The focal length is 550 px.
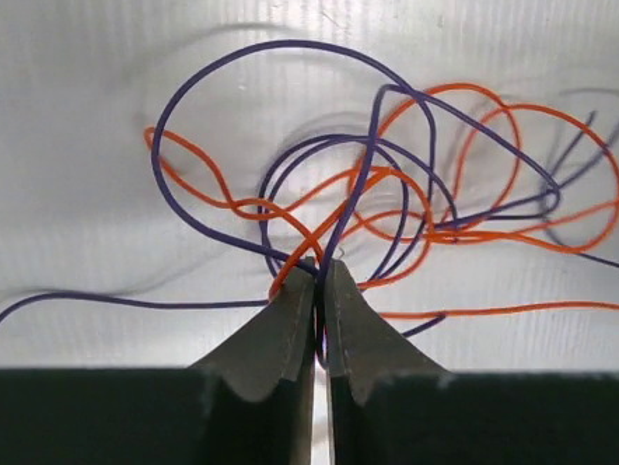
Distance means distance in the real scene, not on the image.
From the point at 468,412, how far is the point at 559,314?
24.0cm

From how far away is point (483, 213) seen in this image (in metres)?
0.213

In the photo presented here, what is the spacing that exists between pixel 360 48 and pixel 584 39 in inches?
3.39

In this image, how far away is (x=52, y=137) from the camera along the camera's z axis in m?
0.159

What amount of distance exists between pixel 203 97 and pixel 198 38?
1.7 cm

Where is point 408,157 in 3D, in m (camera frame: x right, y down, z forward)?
(0.034, -0.026, 0.193)

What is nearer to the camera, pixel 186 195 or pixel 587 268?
pixel 186 195

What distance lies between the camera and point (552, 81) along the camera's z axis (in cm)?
19.6

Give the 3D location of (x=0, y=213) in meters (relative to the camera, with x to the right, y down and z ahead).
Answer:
(-0.094, -0.006, 0.164)

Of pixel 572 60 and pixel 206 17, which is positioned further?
pixel 572 60

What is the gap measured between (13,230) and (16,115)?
0.036m

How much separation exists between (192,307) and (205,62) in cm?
8.5

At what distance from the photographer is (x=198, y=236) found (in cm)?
18.5

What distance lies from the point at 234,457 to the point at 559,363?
24.8cm

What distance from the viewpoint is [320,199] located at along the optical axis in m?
0.192

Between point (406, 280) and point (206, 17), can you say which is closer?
point (206, 17)

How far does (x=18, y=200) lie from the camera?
16.4 centimetres

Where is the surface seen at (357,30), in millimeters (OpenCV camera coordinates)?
(14, -64, 171)

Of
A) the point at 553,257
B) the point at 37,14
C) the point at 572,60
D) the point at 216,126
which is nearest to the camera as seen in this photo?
the point at 37,14

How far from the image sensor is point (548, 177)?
213 mm

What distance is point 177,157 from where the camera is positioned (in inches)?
6.77

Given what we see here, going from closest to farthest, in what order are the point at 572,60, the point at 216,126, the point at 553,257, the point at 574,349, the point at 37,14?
1. the point at 37,14
2. the point at 216,126
3. the point at 572,60
4. the point at 553,257
5. the point at 574,349

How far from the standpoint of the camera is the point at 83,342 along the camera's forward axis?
189 mm
